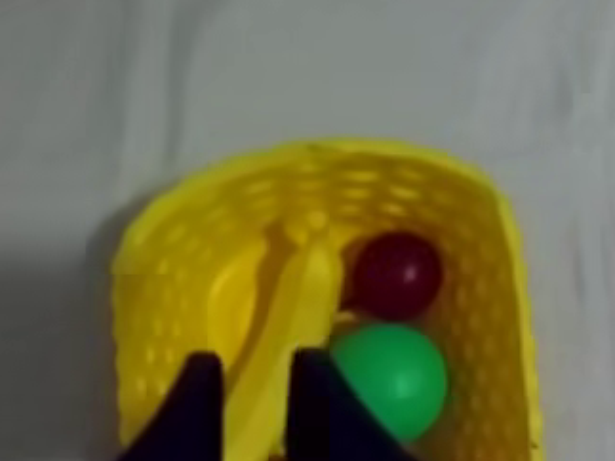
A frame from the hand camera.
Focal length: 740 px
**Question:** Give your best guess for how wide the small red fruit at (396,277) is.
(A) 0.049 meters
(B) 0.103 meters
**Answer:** (A)

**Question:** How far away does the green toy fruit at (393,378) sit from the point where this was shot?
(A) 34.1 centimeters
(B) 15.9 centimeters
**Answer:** (A)

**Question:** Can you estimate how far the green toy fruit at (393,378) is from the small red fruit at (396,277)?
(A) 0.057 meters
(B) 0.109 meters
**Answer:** (A)

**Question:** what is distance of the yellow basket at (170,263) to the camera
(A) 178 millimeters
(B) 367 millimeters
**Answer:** (B)

